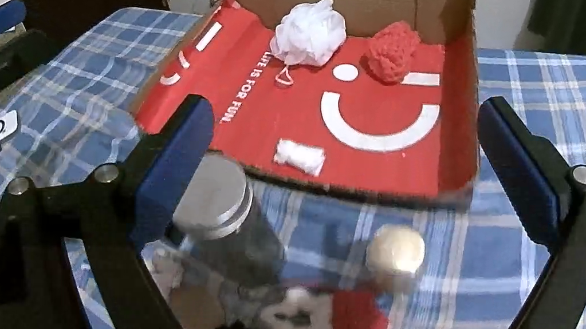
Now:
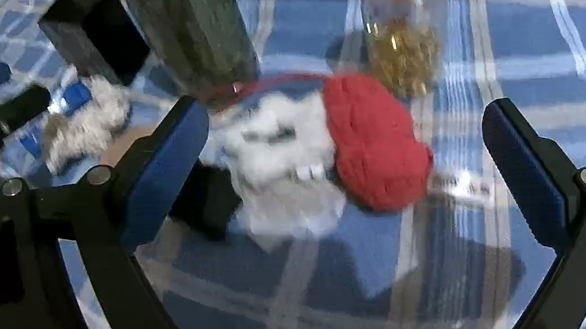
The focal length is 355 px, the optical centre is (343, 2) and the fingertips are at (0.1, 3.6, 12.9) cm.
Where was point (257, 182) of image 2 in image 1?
out of view
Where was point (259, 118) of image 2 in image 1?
[284, 305]
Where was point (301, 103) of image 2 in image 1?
[316, 300]
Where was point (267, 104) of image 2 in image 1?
[291, 295]
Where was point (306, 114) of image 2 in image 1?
[319, 308]
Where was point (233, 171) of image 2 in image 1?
out of view
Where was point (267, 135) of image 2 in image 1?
[289, 316]
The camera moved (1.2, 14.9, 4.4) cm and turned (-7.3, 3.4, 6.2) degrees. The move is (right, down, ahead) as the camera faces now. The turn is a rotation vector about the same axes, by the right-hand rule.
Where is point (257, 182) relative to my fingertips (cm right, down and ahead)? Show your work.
Same point in image 1: out of view, so can't triangulate
Depth by eye ≈ 13.8 cm
Right of the camera ≈ -3.8 cm
Down from the camera ≈ 7.9 cm
From the fingertips = (right, down, depth) − fingertips = (-3.8, 7.9, 13.8) − (0.1, 3.6, 12.9) = (-3.9, 4.3, 0.9) cm
Between the fingers? no
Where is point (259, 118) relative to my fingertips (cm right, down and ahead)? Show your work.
Same point in image 1: (284, 305)
Lens distortion: too large to triangulate
Depth by eye ≈ 17.3 cm
Right of the camera ≈ -4.3 cm
Down from the camera ≈ 6.0 cm
From the fingertips = (right, down, depth) − fingertips = (-4.3, 6.0, 17.3) − (0.1, 3.6, 12.9) = (-4.4, 2.4, 4.4) cm
Between the fingers? no
